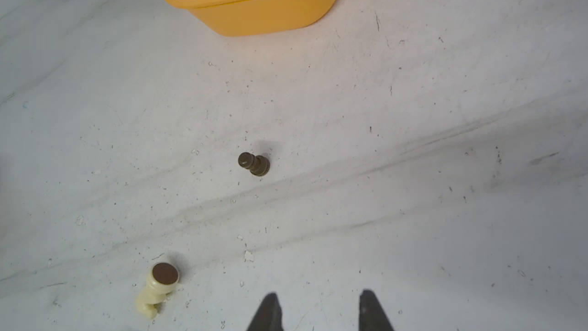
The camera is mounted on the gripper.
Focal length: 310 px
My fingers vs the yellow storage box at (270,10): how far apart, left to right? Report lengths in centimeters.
4.0 cm to the left or so.
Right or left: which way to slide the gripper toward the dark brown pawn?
left
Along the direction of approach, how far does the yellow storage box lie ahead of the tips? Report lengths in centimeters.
The yellow storage box is 19.8 cm ahead.
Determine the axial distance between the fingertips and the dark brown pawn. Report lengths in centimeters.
About 13.9 cm along the axis.
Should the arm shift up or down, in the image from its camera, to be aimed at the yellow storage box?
Nudge it up.
